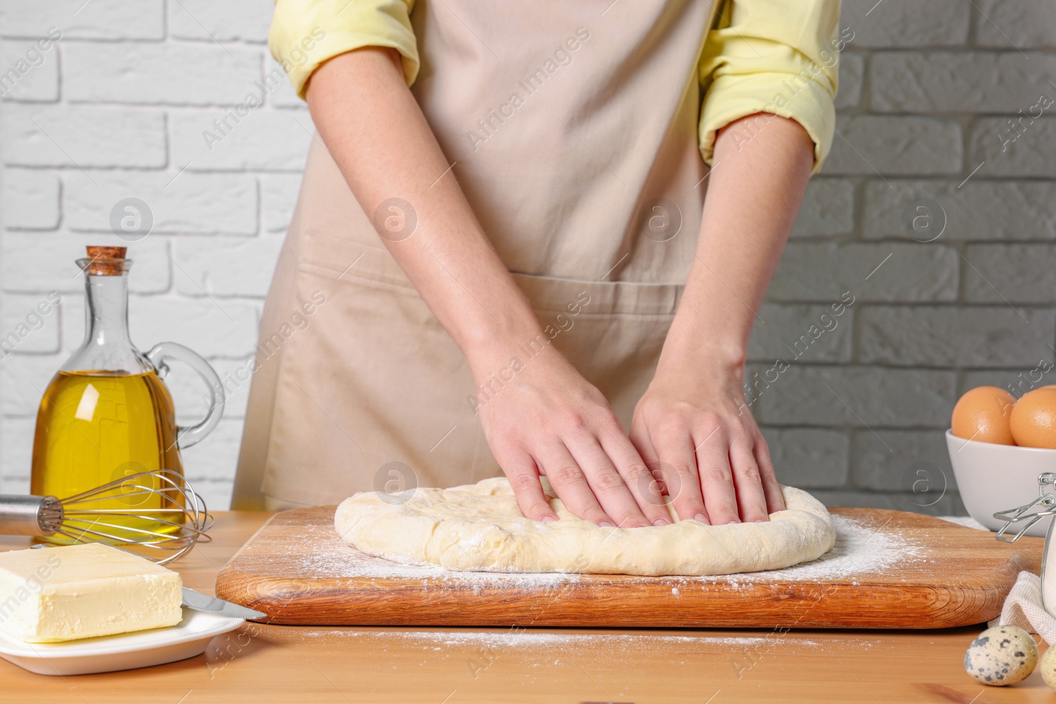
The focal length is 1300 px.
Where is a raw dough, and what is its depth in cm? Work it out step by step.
Position in the image: (570, 536)
Edges: (334, 519), (832, 545)
Apparent size = √((832 - 334)² + (545 - 519)²) = 499 px
Actual size ≈ 27.2 cm
Distance from the camera = focal length · actual size / apparent size = 1300 · 27.2 / 499 = 70.9 cm
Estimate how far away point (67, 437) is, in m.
0.78
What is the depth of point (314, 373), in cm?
97.6
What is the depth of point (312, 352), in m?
0.98
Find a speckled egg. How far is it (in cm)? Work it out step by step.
Position in the image: (1001, 656)
Edges: (964, 665), (1037, 647)
Apparent size = √((1037 - 964)² + (665 - 647)²) = 75 px
Actual size ≈ 3.4 cm
Distance from the camera = focal length · actual size / apparent size = 1300 · 3.4 / 75 = 58.9 cm
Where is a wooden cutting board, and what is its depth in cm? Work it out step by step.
Position in the image: (806, 594)
Edges: (216, 588), (1034, 569)
Apparent size = √((1034 - 216)² + (588 - 569)²) = 818 px
Actual size ≈ 41.9 cm
Distance from the camera = focal length · actual size / apparent size = 1300 · 41.9 / 818 = 66.6 cm
